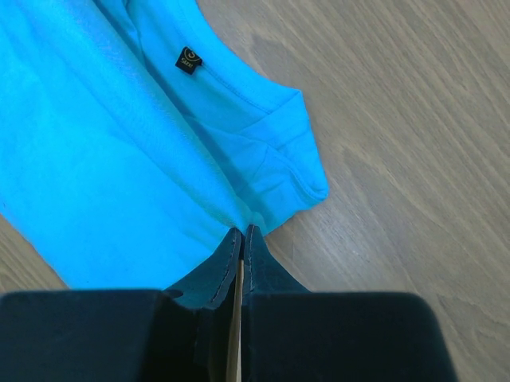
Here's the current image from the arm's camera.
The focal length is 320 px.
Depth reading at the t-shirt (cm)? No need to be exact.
Approx. 23 cm.
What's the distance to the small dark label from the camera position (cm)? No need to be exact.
Approx. 23 cm.
